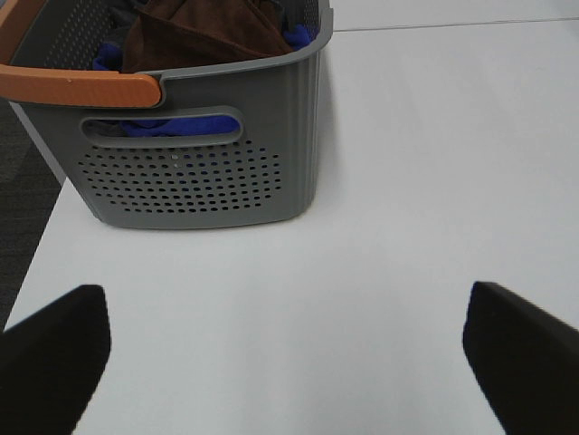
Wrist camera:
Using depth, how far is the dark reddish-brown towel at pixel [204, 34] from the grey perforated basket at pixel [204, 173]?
14.8cm

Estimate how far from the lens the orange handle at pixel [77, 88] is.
30.2cm

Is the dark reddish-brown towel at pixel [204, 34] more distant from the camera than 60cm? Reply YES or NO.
NO

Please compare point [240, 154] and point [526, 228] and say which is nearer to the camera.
point [240, 154]

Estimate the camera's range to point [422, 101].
57.5cm

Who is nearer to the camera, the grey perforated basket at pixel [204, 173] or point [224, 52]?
the grey perforated basket at pixel [204, 173]

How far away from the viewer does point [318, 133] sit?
54.3cm

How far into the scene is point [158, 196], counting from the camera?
40.3cm

